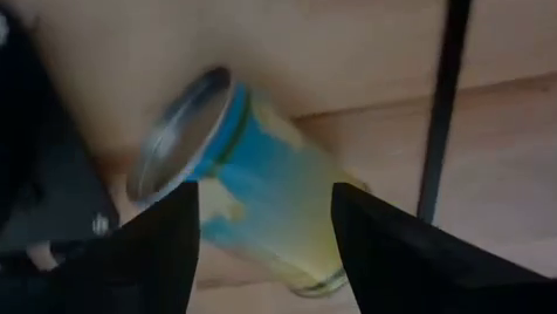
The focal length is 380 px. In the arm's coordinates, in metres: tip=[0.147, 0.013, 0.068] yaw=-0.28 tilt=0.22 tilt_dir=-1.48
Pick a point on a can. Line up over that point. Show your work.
Can: at (222, 143)
Where the gripper would land: (250, 111)
Error right in the image ≈ -0.012 m
Error up in the image ≈ -0.008 m
Image right, in the arm's axes = (cos(yaw), sin(yaw)) = (cos(-0.28), sin(-0.28)) = (0.961, -0.276)
Image up, in the arm's axes = (-sin(yaw), cos(yaw)) = (0.276, 0.961)
Move = error right × image right + error up × image up = -0.012 × (0.961, -0.276) + (-0.008) × (0.276, 0.961) = (-0.014, -0.004) m
New position = tip + move = (0.147, 0.013) + (-0.014, -0.004) = (0.133, 0.009) m
Length of the move = √((-0.014)² + (-0.004)²) = 0.015 m
Lined up before moving (within 0.02 m)? 0.015 < 0.02, so yes
